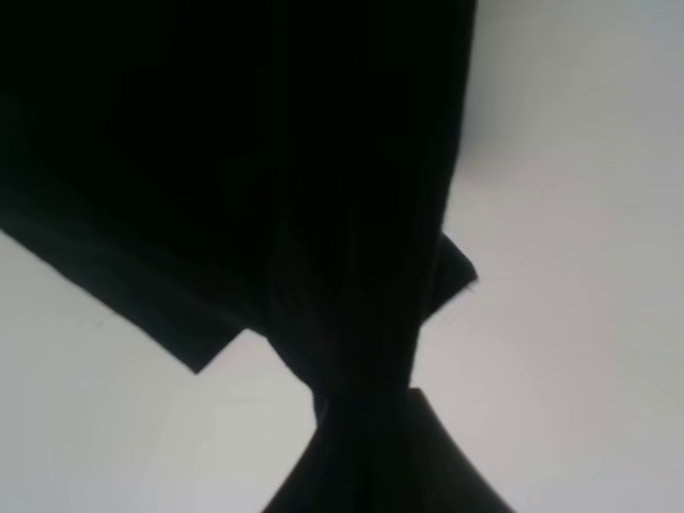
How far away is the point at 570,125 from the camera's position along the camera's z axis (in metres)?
0.231

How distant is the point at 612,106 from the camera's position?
226 millimetres

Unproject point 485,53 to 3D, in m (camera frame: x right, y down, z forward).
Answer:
(0.050, -0.068, 0.224)

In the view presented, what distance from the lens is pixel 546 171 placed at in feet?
0.786

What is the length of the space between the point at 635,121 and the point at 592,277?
61 mm

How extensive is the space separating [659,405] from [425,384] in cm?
9.6

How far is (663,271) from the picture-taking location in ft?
0.808

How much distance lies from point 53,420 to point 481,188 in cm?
25.8

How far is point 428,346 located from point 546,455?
7.5cm

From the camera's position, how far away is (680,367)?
0.262 m

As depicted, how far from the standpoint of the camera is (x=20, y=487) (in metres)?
0.381

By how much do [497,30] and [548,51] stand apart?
0.062ft

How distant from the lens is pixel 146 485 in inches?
14.08

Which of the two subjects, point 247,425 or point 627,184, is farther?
point 247,425

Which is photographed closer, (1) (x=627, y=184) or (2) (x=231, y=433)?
(1) (x=627, y=184)

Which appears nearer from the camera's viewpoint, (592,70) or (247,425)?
(592,70)

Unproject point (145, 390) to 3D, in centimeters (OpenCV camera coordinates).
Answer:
(-9.7, 6.9, 32.7)

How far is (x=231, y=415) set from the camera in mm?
324

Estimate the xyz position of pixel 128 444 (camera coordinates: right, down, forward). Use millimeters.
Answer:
(-112, 101, 346)

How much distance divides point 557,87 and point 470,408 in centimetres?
14.4

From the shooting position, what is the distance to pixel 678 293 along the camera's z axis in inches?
9.79
